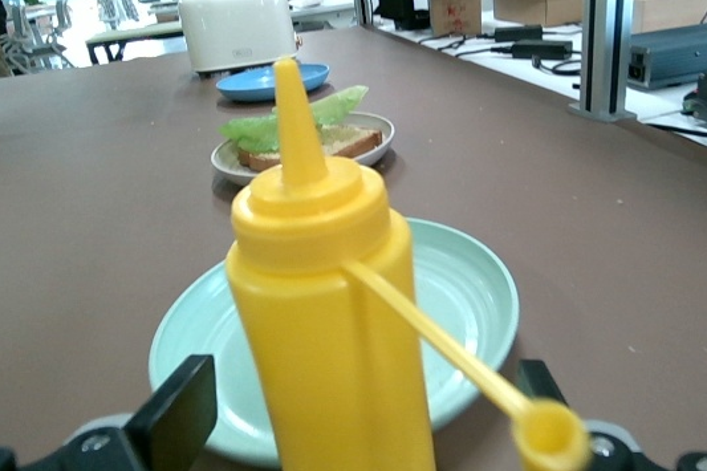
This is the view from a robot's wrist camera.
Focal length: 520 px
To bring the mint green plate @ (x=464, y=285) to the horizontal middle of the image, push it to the left.
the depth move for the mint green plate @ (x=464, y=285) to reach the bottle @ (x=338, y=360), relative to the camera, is closer
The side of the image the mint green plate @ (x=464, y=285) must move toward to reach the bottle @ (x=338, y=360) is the left.
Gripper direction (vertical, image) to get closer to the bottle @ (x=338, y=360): up.
